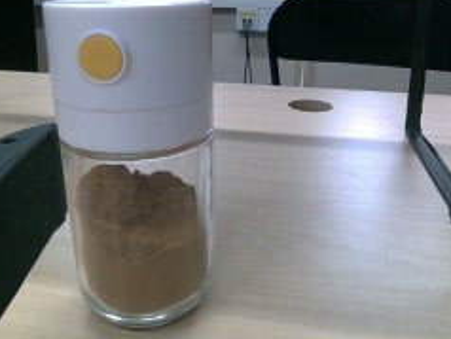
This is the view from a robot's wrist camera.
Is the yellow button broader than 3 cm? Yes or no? No
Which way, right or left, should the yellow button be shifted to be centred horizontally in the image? right
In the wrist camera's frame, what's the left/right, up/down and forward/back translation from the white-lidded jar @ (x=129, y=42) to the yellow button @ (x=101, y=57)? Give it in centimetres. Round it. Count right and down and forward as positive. (-1, +0, +0)
